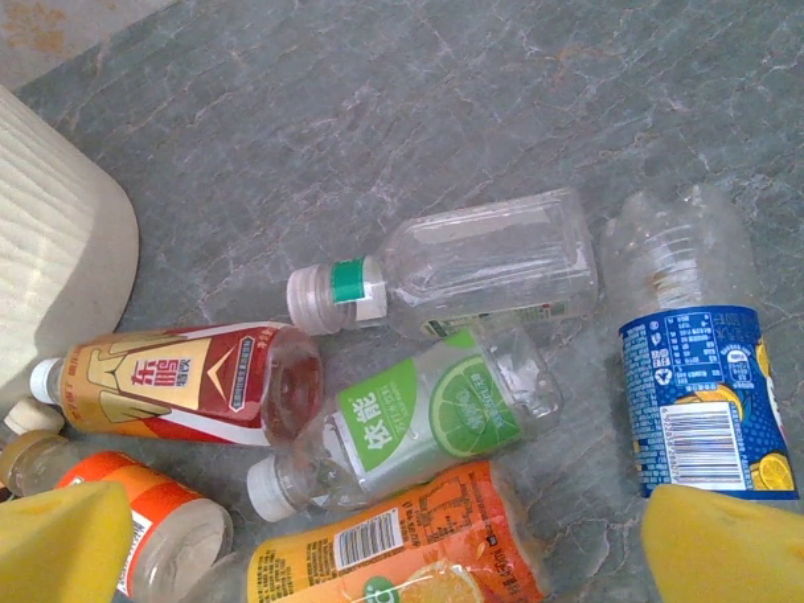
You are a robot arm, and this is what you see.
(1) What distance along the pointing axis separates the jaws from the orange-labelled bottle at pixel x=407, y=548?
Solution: Roughly 84 mm
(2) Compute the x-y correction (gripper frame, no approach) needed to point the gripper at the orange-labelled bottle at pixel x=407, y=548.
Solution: 9 mm to the right, then 112 mm down
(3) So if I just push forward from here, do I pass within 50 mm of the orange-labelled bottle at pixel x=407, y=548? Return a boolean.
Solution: False
